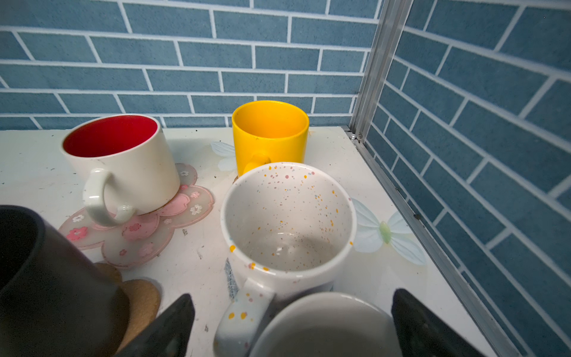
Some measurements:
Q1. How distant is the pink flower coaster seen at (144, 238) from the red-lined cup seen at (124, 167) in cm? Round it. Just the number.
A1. 8

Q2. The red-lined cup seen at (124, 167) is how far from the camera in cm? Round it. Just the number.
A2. 19

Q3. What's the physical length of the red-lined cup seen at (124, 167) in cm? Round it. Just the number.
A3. 11

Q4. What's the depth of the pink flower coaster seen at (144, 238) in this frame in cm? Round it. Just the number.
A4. 22

